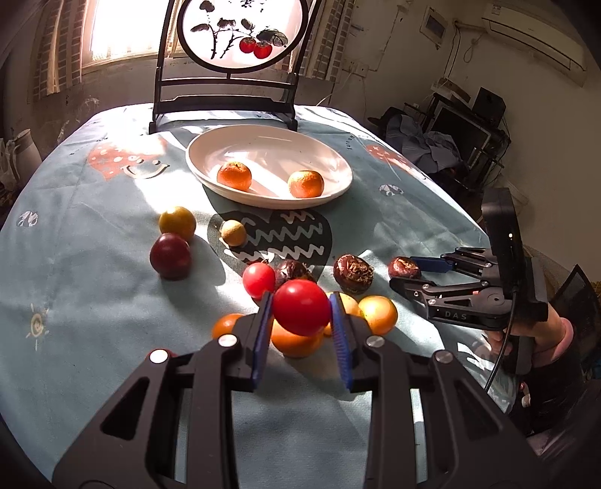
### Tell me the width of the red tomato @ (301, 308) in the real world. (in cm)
3.0 cm

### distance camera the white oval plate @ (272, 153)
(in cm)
39.1 cm

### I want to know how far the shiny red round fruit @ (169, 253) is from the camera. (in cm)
17.1 cm

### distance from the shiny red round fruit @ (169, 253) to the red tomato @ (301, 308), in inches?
5.1 in

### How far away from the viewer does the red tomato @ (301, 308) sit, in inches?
4.1 in

